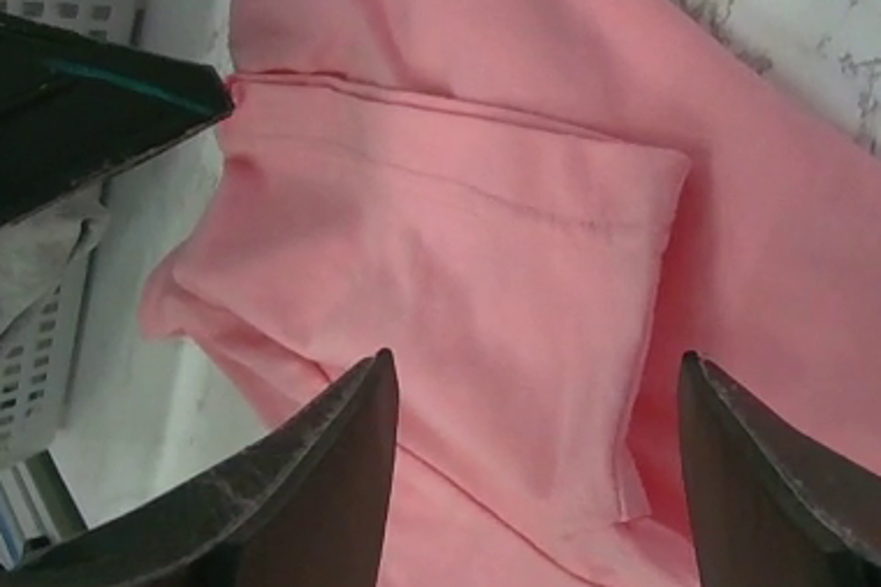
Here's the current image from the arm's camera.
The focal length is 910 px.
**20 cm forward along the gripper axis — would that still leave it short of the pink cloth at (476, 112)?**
nope

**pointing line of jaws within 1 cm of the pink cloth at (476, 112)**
nope

